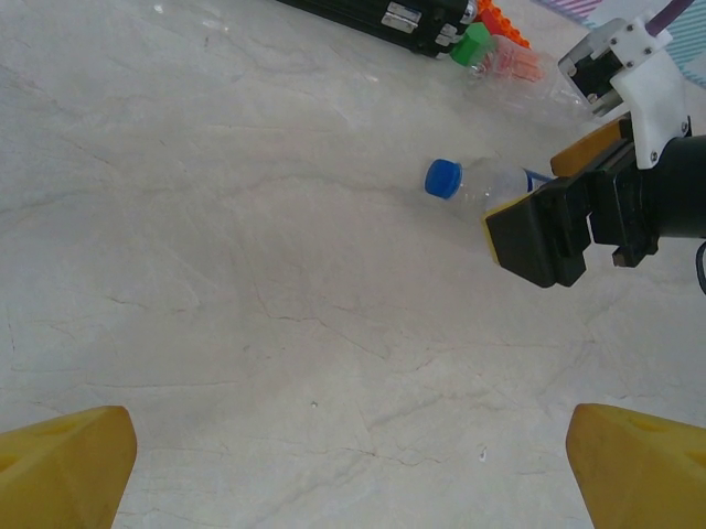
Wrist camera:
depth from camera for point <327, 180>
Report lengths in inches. 14.1in
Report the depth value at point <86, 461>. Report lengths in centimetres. 7.7cm
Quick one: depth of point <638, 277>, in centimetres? 44.1cm
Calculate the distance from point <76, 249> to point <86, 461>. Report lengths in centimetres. 24.5cm
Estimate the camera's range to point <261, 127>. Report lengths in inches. 14.0in
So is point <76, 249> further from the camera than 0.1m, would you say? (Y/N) Y
